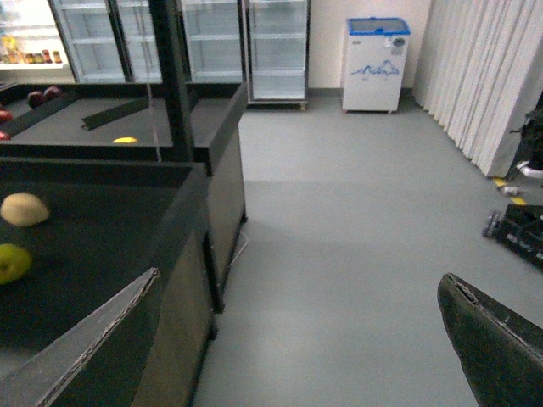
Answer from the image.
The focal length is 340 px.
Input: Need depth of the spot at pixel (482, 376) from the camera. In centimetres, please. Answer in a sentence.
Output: The distance between the lens and the spot at pixel (482, 376) is 8.2 centimetres.
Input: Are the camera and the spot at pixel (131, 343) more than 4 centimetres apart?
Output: Yes.
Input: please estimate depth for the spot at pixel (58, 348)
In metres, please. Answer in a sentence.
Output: The camera is separated from the spot at pixel (58, 348) by 0.067 metres.
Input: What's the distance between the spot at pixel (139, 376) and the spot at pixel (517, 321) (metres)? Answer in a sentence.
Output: The distance of the spot at pixel (139, 376) from the spot at pixel (517, 321) is about 0.093 metres.
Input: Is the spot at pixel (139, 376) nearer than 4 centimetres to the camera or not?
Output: No.
